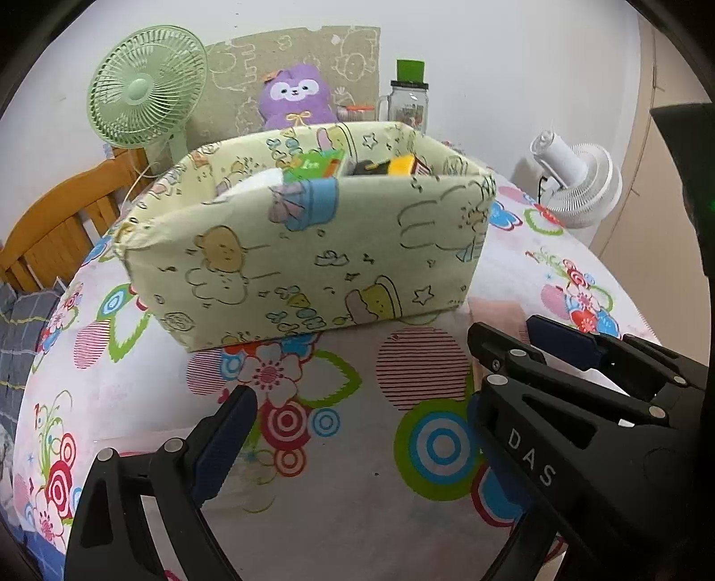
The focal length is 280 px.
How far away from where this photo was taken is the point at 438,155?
0.155m

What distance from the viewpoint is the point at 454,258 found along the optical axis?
0.146 m

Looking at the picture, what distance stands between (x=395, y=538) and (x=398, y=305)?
130 mm

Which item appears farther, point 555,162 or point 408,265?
point 555,162

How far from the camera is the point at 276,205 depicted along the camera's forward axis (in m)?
0.099

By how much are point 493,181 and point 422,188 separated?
0.042m

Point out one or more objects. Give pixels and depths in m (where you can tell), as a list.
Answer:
- purple plush toy (295,95): 0.371 m
- wooden chair (57,223)
- pale green cartoon-print fabric box (308,250): 0.120 m
- green fan (142,90)

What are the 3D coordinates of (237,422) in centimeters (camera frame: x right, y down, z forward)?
(-4.6, 4.1, 8.9)

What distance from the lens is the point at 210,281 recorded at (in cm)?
11.6

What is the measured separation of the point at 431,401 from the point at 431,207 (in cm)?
10.1

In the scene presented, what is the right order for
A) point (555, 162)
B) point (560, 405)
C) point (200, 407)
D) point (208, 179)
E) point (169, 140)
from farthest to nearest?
point (555, 162)
point (169, 140)
point (208, 179)
point (200, 407)
point (560, 405)

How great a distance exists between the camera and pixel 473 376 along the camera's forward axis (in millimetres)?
150

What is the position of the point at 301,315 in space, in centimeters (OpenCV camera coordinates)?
(-3.3, 0.2, 15.1)

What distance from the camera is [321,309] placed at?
0.496ft

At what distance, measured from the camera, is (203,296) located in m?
0.120

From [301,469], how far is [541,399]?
0.112 meters

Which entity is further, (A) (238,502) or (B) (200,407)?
(B) (200,407)

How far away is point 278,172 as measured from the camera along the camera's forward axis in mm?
177
